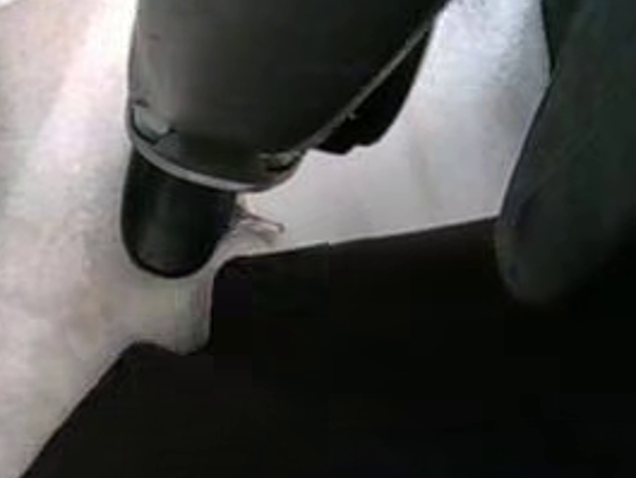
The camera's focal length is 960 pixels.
Prompt: Report the depth value at the surface at <603, 200>. Report lengths in centimetres. Round it. Reply in plain English.
Response: I'd estimate 9 cm.

Prompt: Estimate depth: the surface at <49, 56>. Report lengths in centimetres. Round it. Reply in plain English.
Response: It's about 60 cm away.

Prompt: Would you say the surface at <440, 118> is behind the surface at <387, 58>, depth-wise, from the camera's view? Return a boolean.
Response: true

Prompt: Distance from camera to the surface at <56, 428>: does it exceed 120 cm? Return a boolean.
Response: false

Prompt: What's the distance from my viewpoint to the surface at <188, 229>? Report lengths in centimetres. Round it. Reply in plain English.
Response: Somewhere near 54 cm.

Prompt: what is distance of the surface at <66, 342> to the camera
Report lengths in centimetres. Round it. Reply in plain English.
Response: Depth: 58 cm.

Prompt: what's the real distance the surface at <603, 200> to the surface at <66, 342>
Report lengths in centimetres. Round it. Reply in plain English.
Response: Just about 53 cm.

